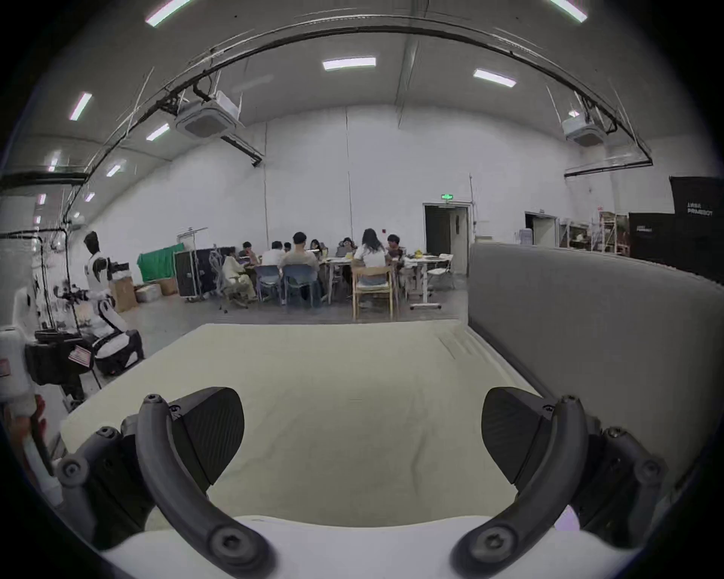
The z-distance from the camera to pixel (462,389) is 0.68 m.
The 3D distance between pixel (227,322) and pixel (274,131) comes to 6.08 m.
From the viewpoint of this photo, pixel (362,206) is 5.77 m away.
